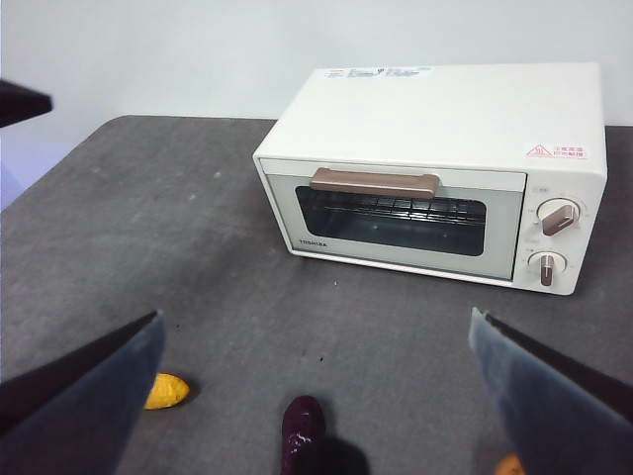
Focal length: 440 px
Please check if the oven's width goes beyond 20 cm.
yes
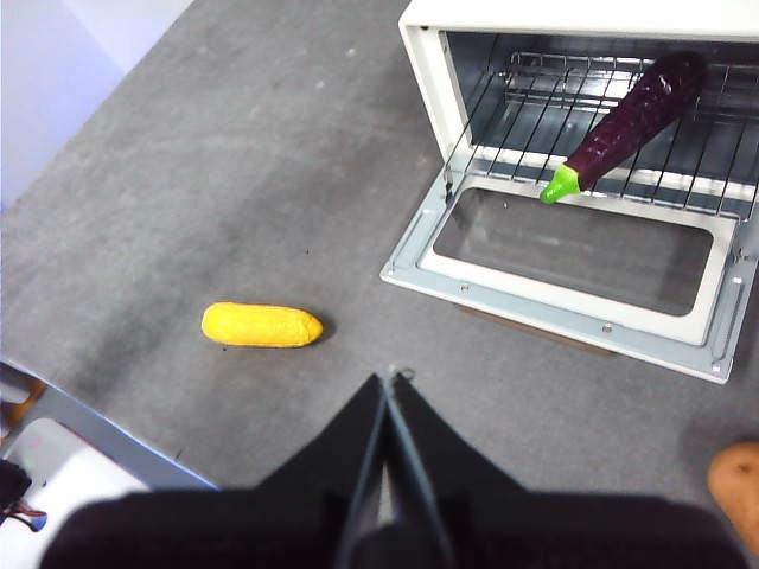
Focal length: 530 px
Please check if the dark purple eggplant's width goes beyond 6 cm.
no
